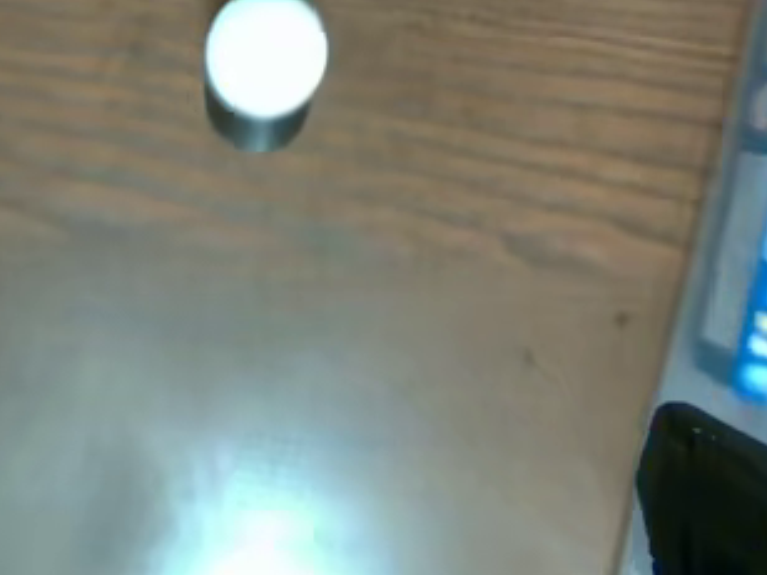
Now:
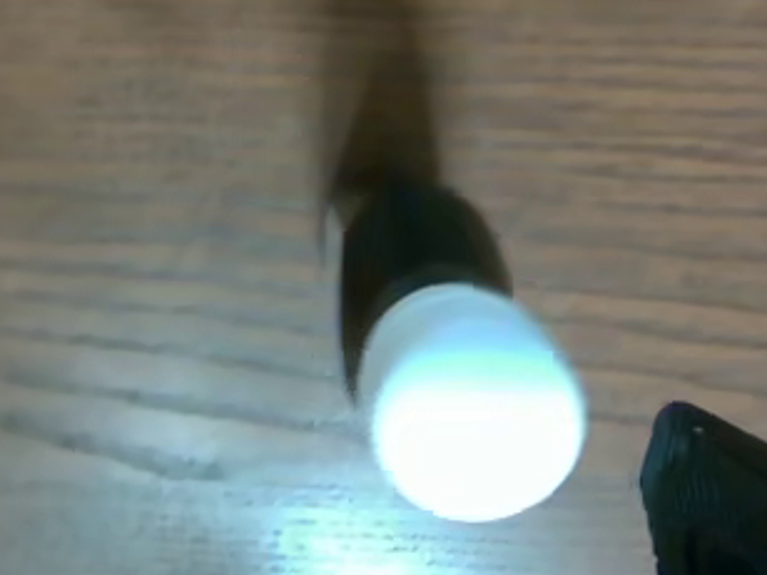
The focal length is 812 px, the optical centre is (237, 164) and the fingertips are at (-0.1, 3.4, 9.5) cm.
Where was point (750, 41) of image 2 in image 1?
out of view
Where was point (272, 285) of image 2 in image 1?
[169, 91]
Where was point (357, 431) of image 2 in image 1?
[225, 207]
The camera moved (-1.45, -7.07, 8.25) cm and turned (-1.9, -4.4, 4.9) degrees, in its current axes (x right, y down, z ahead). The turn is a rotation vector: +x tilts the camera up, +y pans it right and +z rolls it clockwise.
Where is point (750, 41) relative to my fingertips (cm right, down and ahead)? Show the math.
Match in image 1: out of view, so can't triangulate
Depth ≈ 21.3 cm
Right of the camera ≈ 13.6 cm
Down from the camera ≈ -3.3 cm
Offset = (right, down, depth) − fingertips = (13.6, -3.3, 21.3) − (-0.1, 3.4, 9.5) = (13.7, -6.7, 11.8) cm
Between the fingers? no
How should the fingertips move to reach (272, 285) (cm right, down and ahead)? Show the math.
Match in image 1: (169, 91)
Lens distortion: small
Corrected for the turn = (169, 91) rotated by (1.9, 4.4, -4.9) degrees = (224, 68)
Shift in y = 68 − 285 = -217 px
Pixels from centre = 68 − 164 = -96 px
Depth = (focal length × move down − pixels from centre × move ahead) ÷ shift = (812 × (-7.07) − (-96) × 8.25) ÷ (-217) = (-5740.84 − (-792)) ÷ (-217) = -4948.84 ÷ (-217) = 22.8 cm
Right of the camera = (x − centre x) × depth ÷ focal length = (272 − 237) × 22.8 ÷ 812 = 1.0 cm
Down from the camera = (y − centre y) × depth ÷ focal length = (285 − 164) × 22.8 ÷ 812 = 3.4 cm
Offset = (right, down, depth) − fingertips = (1.0, 3.4, 22.8) − (-0.1, 3.4, 9.5) = (1.1, 0.0, 13.3) cm
Between the fingers? no
